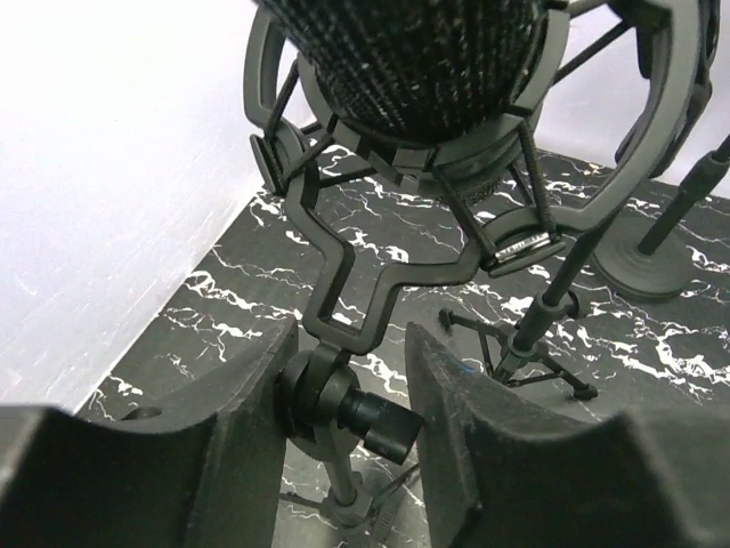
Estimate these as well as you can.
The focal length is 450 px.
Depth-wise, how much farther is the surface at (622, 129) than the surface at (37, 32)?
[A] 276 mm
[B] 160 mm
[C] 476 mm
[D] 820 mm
A
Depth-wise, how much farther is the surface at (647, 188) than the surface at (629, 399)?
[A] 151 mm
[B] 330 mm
A
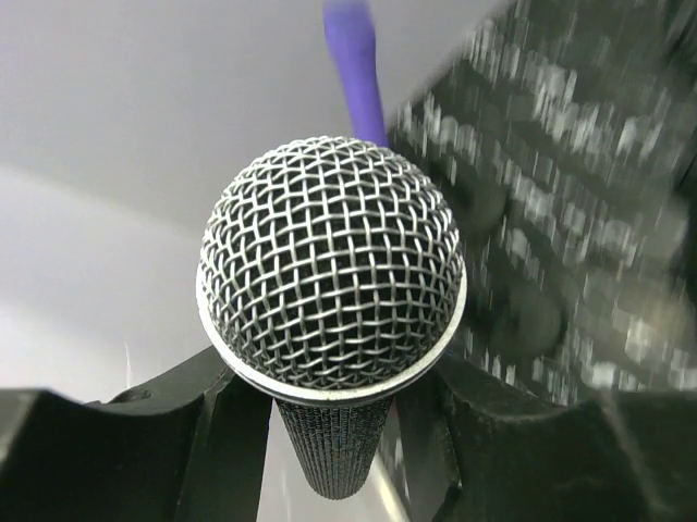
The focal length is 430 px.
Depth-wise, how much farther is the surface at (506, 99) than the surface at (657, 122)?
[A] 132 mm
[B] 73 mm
A
